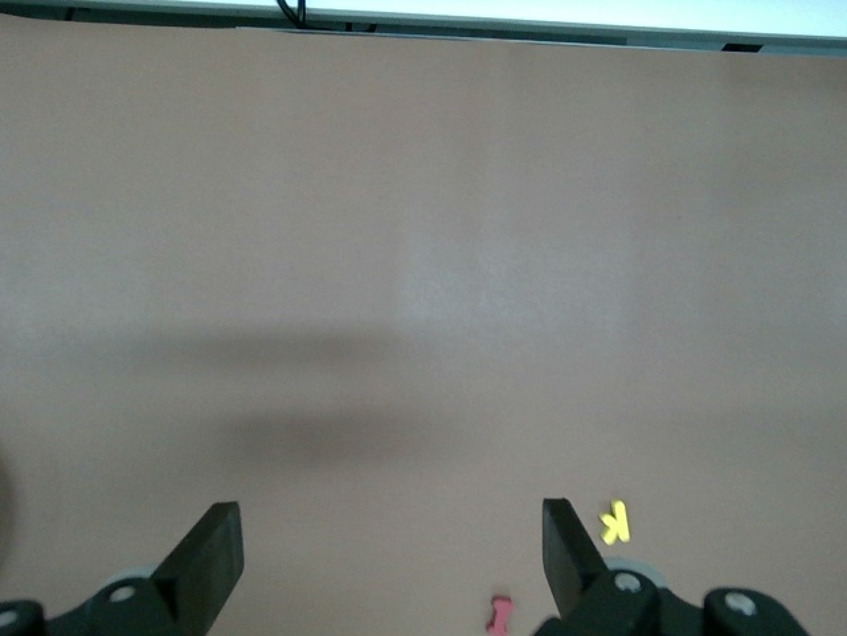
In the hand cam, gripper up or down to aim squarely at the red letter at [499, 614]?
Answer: For the fingers to point right at the red letter at [499, 614], the wrist-cam view says move down.
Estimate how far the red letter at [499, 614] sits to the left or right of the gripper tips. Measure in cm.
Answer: In the left-right direction, the red letter at [499, 614] is displaced from the claw by 7.3 cm to the right.
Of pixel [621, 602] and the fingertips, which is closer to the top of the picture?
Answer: The fingertips are closer to the top edge than pixel [621, 602].
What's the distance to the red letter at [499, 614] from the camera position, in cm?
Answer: The image puts the red letter at [499, 614] at a depth of 41.9 cm.
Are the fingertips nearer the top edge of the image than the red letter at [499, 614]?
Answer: Yes.
